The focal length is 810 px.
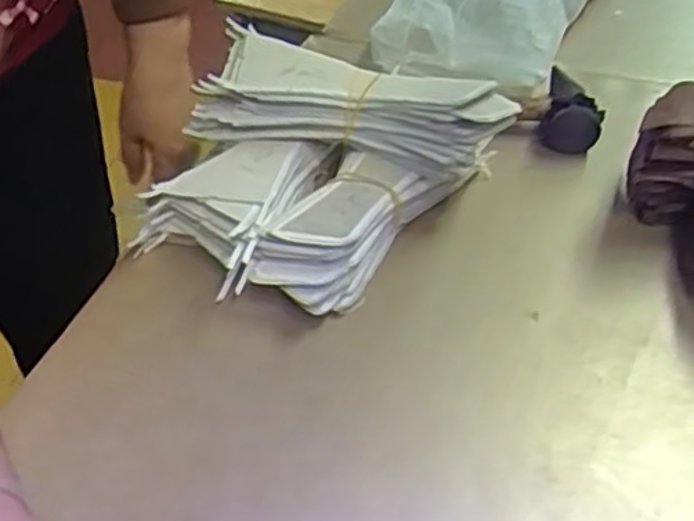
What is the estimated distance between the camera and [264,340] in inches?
16.56

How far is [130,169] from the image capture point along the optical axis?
69.4 centimetres

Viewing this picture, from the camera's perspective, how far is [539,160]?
55.0 centimetres

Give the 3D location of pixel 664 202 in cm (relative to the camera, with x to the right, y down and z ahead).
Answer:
(18.5, -3.4, 48.3)

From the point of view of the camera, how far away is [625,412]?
38.5cm

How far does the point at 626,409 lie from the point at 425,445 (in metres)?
0.097

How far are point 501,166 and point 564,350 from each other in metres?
0.168

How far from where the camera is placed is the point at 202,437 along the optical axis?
37.1cm

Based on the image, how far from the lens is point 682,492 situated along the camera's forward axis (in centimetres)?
35.2

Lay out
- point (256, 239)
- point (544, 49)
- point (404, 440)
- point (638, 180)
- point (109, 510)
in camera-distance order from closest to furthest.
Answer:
point (109, 510) < point (404, 440) < point (256, 239) < point (638, 180) < point (544, 49)

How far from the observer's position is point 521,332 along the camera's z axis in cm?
42.2

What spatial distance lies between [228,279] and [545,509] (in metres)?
0.191

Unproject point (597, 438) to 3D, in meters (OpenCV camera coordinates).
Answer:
(0.113, 0.080, 0.373)

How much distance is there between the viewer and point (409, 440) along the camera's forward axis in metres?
0.373

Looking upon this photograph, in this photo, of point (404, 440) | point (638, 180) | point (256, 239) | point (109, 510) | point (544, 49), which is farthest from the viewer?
point (544, 49)

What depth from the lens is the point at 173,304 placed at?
1.433 ft

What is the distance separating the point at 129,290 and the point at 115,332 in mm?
35

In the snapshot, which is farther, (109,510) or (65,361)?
(65,361)

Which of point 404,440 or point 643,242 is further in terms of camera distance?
point 643,242

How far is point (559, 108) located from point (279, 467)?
31.7 cm

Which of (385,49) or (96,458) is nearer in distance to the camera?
(96,458)

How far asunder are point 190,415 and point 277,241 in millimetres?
101

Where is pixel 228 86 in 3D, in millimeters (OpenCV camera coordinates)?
(-72, -105, 487)
